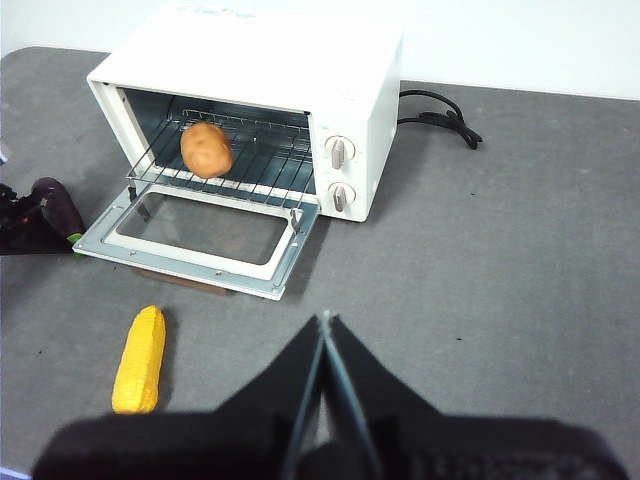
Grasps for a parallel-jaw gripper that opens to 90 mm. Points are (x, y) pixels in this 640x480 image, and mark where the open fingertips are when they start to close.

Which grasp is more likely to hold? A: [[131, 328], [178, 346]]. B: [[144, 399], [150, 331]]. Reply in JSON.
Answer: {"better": "A", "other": "too_narrow"}

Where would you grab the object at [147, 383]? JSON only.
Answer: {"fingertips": [[112, 363], [183, 363]]}

